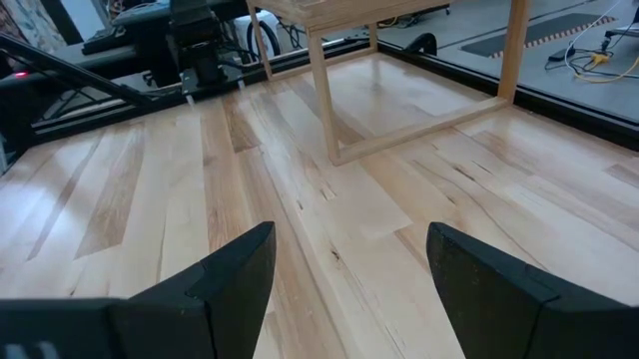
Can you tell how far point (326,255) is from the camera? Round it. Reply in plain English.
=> The depth of point (326,255) is 11 in.
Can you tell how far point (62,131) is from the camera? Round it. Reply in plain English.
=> The depth of point (62,131) is 25 in.
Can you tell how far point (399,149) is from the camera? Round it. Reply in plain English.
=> The depth of point (399,149) is 15 in.
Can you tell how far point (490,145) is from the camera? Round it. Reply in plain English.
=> The depth of point (490,145) is 14 in.
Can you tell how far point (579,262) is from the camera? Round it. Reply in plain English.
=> The depth of point (579,262) is 9 in.
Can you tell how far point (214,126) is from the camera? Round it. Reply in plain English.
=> The depth of point (214,126) is 21 in.
